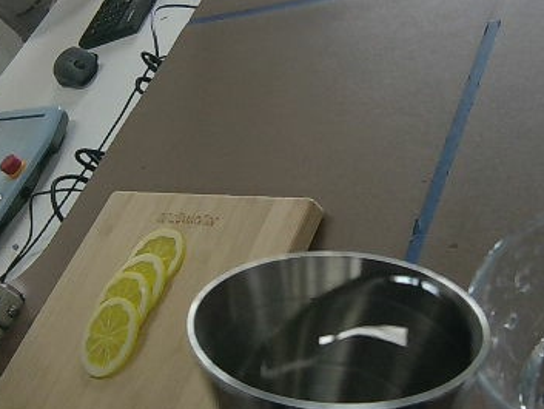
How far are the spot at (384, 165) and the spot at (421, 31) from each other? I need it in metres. 0.141 metres
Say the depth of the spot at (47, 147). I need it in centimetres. 103.8 centimetres
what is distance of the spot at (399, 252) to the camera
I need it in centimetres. 46.5 centimetres
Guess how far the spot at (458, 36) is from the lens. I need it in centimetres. 55.9 centimetres
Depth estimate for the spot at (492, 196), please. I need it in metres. 0.451 metres
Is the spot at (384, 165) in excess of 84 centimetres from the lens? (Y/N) N
